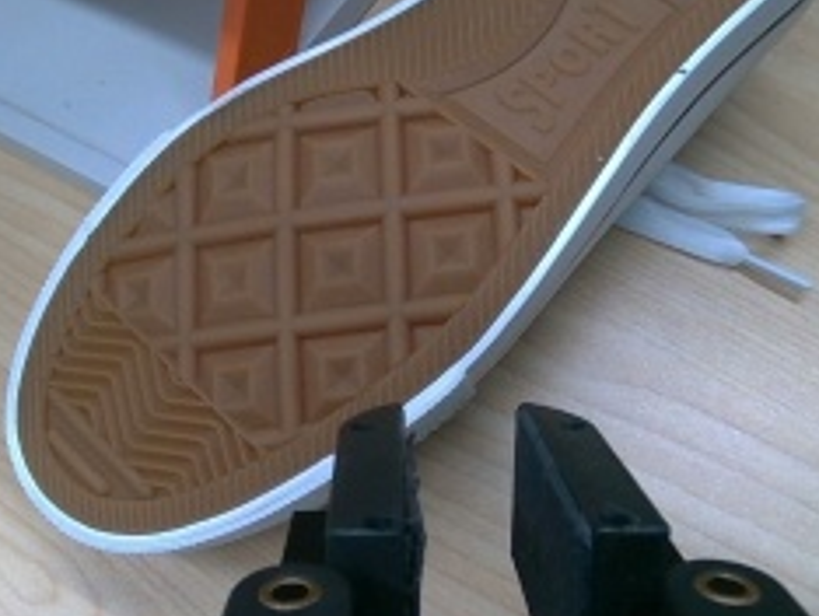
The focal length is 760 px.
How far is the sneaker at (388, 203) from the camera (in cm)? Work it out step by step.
Physical size ≈ 8.4 cm
Endpoints: (288, 59), (496, 358)
Apparent size = √((496 - 288)² + (358 - 59)²) = 364 px
Depth = focal length × physical size / apparent size = 760 × 8.4 / 364 = 17.5 cm
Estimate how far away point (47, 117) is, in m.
0.238
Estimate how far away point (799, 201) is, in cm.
21.1
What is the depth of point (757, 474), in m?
0.198
